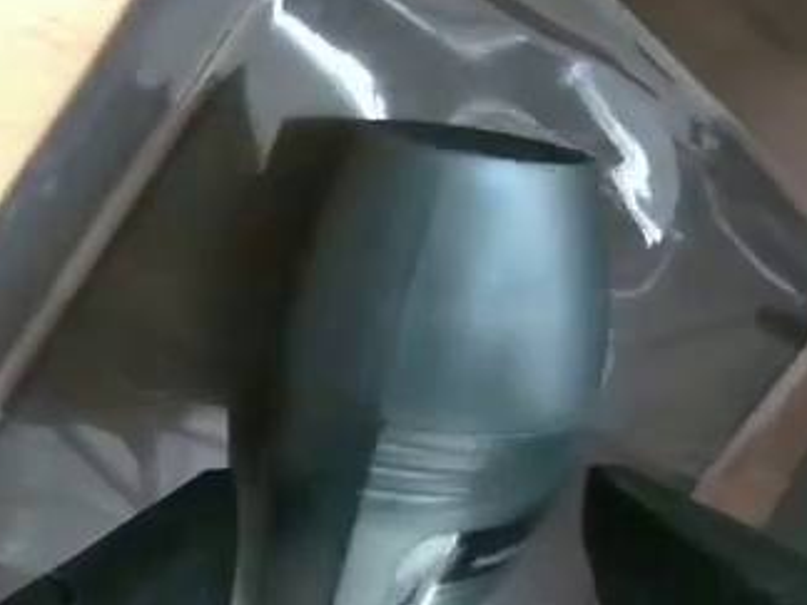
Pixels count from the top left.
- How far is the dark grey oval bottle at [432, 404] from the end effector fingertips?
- About 3.1 cm straight-line.
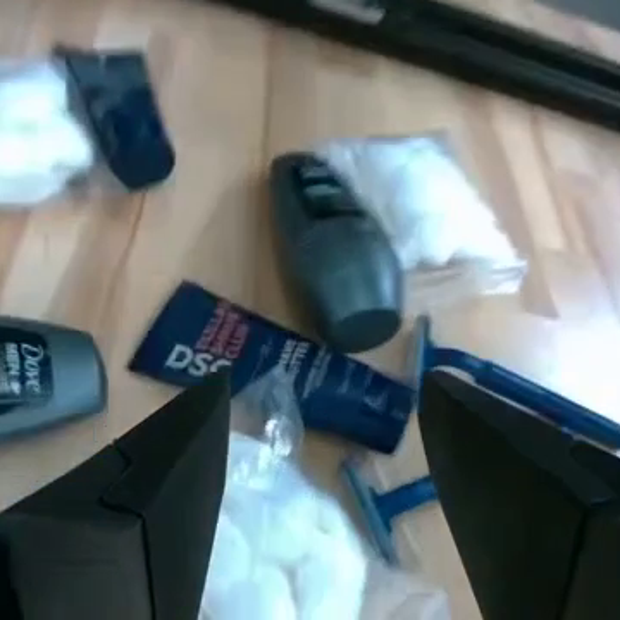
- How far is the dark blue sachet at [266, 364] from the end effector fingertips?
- About 9.9 cm straight-line.
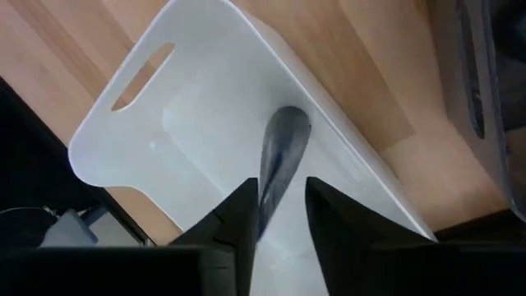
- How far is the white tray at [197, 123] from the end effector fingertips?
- About 13.1 cm straight-line.
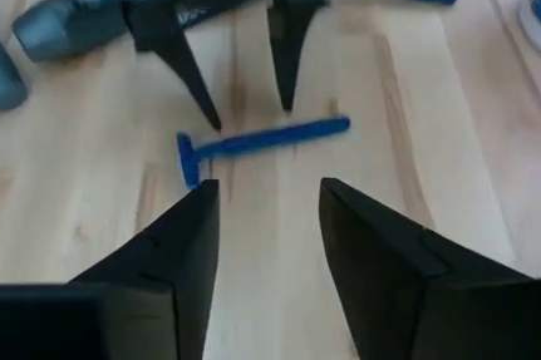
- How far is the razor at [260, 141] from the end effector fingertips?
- About 16.3 cm straight-line.
